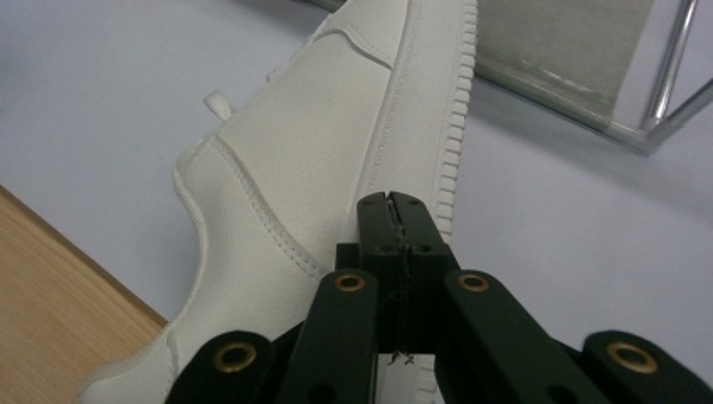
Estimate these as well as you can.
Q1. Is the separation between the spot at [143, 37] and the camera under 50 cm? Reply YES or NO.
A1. YES

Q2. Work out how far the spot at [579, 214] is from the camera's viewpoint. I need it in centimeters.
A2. About 22.4 cm

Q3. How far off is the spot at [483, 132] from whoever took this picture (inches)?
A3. About 10.0 in

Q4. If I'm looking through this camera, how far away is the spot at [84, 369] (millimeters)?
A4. About 191 mm

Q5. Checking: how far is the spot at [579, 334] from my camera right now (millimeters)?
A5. About 190 mm

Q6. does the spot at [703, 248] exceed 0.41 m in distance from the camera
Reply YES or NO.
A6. NO

